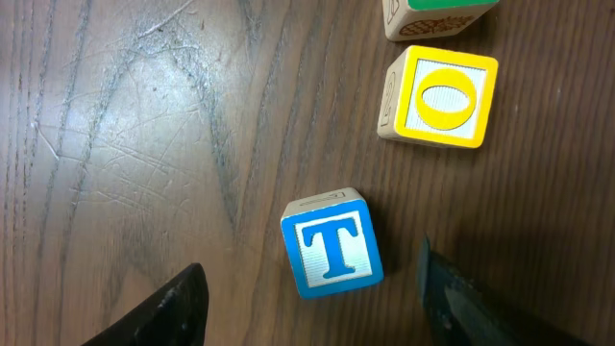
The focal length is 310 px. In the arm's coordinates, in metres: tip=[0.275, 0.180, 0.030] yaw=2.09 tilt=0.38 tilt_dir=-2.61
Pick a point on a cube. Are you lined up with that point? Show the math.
Cube: at (328, 230)
Where the gripper would land: (304, 272)
Offset right in the picture ≈ 0.008 m
Offset up in the picture ≈ 0.015 m
Picture right, in the arm's axes = (cos(yaw), sin(yaw)) = (cos(2.09), sin(2.09)) = (-0.496, 0.868)
Picture up, in the arm's axes = (-sin(yaw), cos(yaw)) = (-0.868, -0.496)
Move = offset right × picture right + offset up × picture up = 0.008 × (-0.496, 0.868) + 0.015 × (-0.868, -0.496) = (-0.017, 0.000) m
Goal = tip + move = (0.275, 0.180) + (-0.017, 0.000) = (0.258, 0.180) m
Length of the move = √((-0.017)² + 0.000²) = 0.017 m
Lined up (within 0.02 m)? 0.017 < 0.02, so yes
